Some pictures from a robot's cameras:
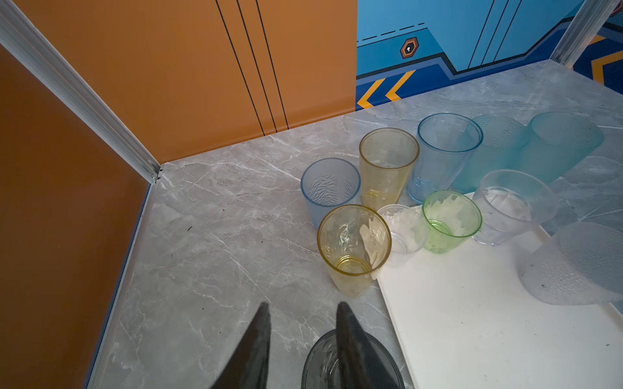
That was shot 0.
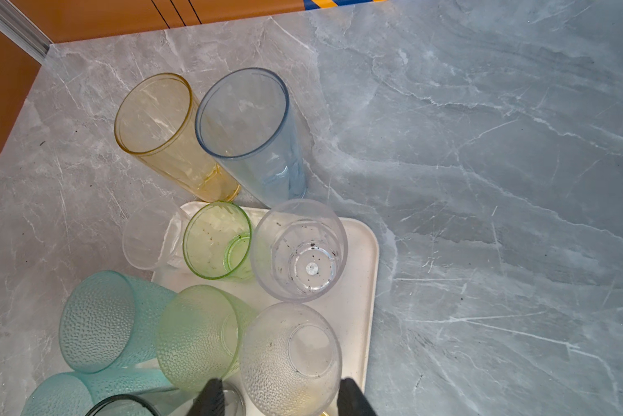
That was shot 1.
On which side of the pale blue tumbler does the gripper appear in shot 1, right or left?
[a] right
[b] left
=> [a] right
